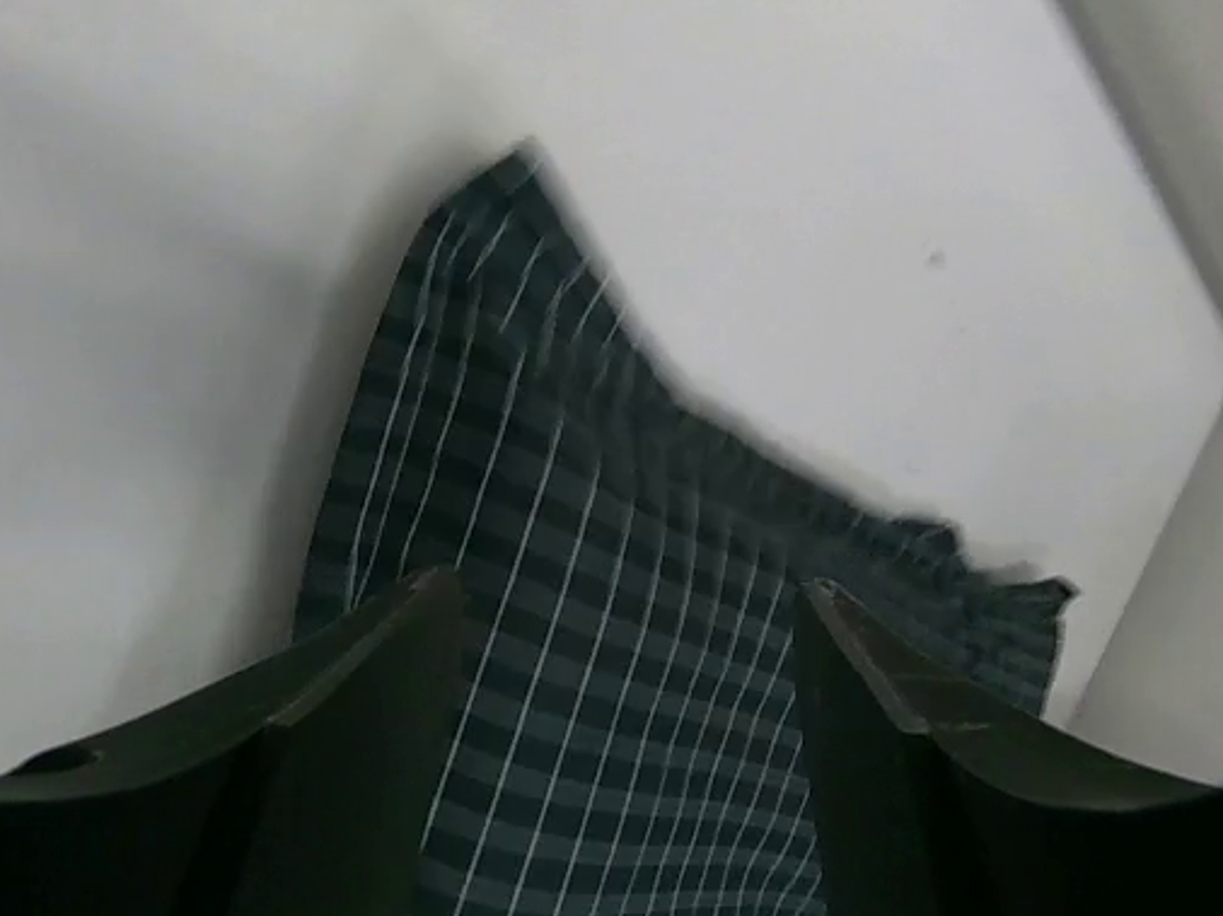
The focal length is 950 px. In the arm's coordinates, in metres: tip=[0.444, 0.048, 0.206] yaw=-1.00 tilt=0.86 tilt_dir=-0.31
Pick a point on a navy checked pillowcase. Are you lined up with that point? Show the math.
Navy checked pillowcase: pixel (619, 900)
Where the gripper would land, going straight down: (231, 361)
Offset right in the picture ≈ 0.097 m
Offset up in the picture ≈ -0.227 m
Picture right, in the arm's axes = (cos(yaw), sin(yaw)) = (cos(-1.00), sin(-1.00)) = (0.540, -0.841)
Picture up, in the arm's axes = (-sin(yaw), cos(yaw)) = (0.841, 0.540)
Move = offset right * picture right + offset up * picture up = 0.097 * (0.540, -0.841) + (-0.227) * (0.841, 0.540) = (-0.139, -0.204) m
Target = tip + move = (0.444, 0.048) + (-0.139, -0.204) = (0.305, -0.156) m
Length of the move = sqrt((-0.139)^2 + (-0.204)^2) = 0.247 m
Lined up (within 0.02 m)? 0.247 >= 0.02, so no
